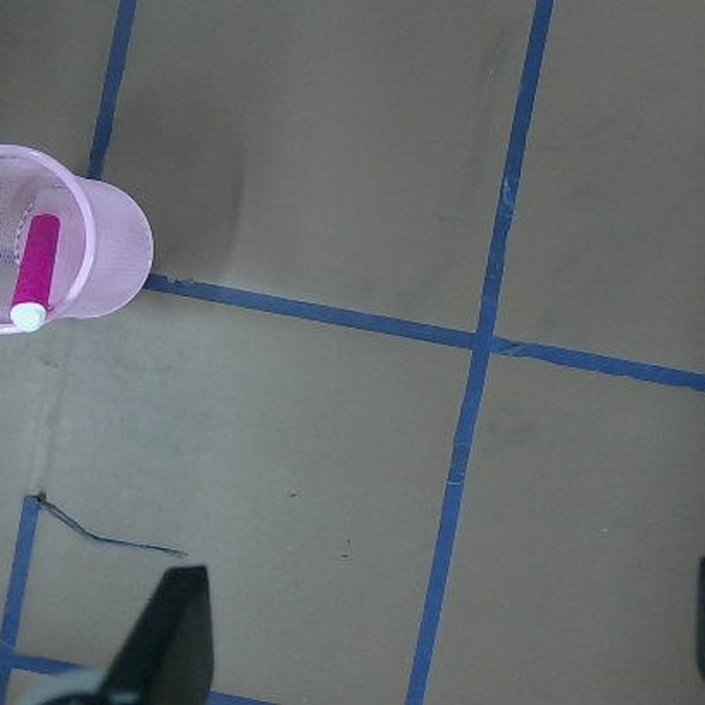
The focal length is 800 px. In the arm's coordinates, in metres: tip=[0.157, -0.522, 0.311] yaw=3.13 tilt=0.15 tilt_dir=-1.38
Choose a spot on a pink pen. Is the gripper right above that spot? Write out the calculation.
Pink pen: pixel (35, 269)
Going straight down, the gripper lands at: (429, 418)
Offset right in the image ≈ -0.189 m
Offset up in the image ≈ 0.083 m
Image right, in the arm's axes = (cos(yaw), sin(yaw)) = (cos(3.13), sin(3.13)) = (-1.000, 0.012)
Image up, in the arm's axes = (-sin(yaw), cos(yaw)) = (-0.012, -1.000)
Move = offset right × image right + offset up × image up = -0.189 × (-1.000, 0.012) + 0.083 × (-0.012, -1.000) = (0.188, -0.085) m
Target = tip + move = (0.157, -0.522) + (0.188, -0.085) = (0.345, -0.607) m
Distance to move = √(0.188² + (-0.085)²) = 0.206 m
Lined up (within 0.02 m)? 0.206 ≥ 0.02, so no
